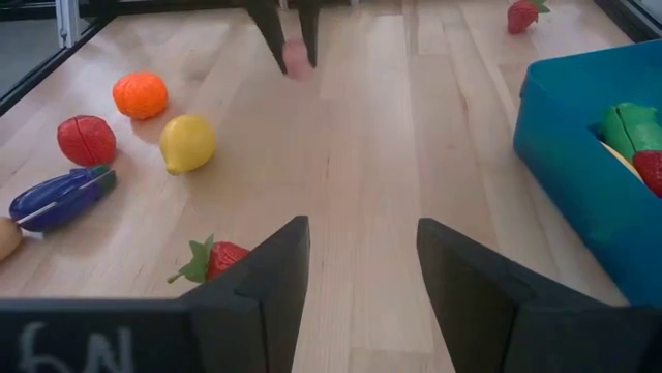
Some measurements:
**Question:** For a narrow frame that holds only half the photo, right or left, which half should go in so the red strawberry at [647, 160] is included? Return JSON.
**Answer:** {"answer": "right"}

**Question:** Trimming the picture from its left side, which would disappear sooner: the small strawberry at [217, 255] or the red strawberry at [647, 160]? Return JSON.
**Answer:** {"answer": "the small strawberry"}

**Question:** Sweeping a ruler's edge top-to-bottom across the picture, which object does it meet first, the lemon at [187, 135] or the small strawberry at [217, 255]? Return JSON.
**Answer:** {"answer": "the lemon"}

**Question:** Which edge of the photo, right or left, is the lemon nearer to? Return JSON.
**Answer:** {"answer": "left"}

**Question:** Discarding the one that sits lower in the picture, which of the small strawberry at [217, 255] or the lemon is kept? Return JSON.
**Answer:** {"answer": "the lemon"}

